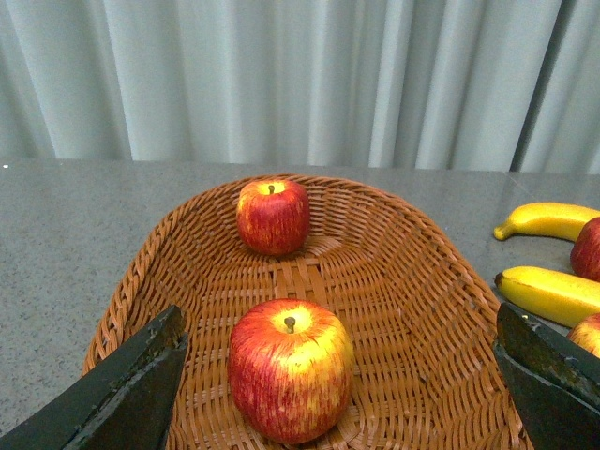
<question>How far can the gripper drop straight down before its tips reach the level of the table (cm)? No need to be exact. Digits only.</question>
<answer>15</answer>
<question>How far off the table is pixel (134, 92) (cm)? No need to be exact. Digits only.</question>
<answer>11</answer>
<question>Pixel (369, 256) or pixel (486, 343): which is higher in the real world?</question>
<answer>pixel (486, 343)</answer>
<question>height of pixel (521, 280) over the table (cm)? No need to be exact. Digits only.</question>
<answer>3</answer>
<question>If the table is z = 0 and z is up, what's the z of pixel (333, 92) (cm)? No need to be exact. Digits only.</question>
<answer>12</answer>
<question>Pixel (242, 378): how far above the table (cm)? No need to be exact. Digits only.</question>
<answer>7</answer>
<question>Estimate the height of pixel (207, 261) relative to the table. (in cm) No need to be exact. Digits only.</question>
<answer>2</answer>
